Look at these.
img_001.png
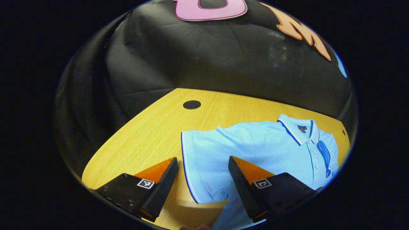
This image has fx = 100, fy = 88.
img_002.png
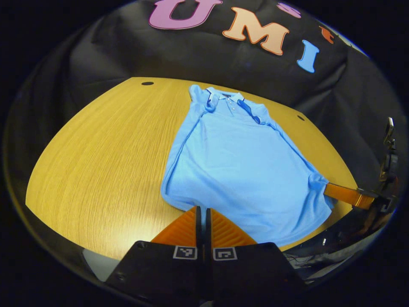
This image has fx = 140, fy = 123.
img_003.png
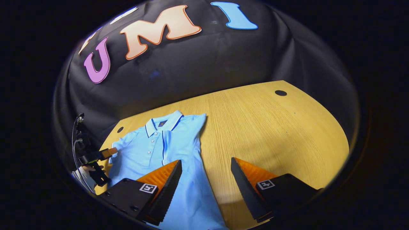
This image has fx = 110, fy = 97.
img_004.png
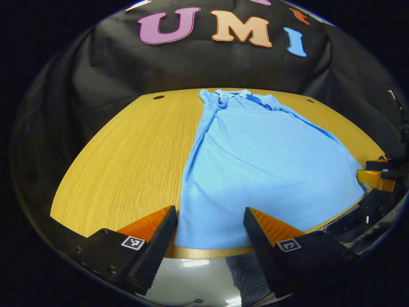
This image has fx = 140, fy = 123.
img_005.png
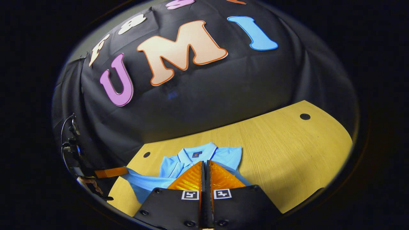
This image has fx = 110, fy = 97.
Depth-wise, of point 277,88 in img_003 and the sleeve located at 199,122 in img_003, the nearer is the sleeve located at 199,122 in img_003.
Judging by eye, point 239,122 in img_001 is eight inches from the camera.
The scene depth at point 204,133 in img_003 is eleven inches.
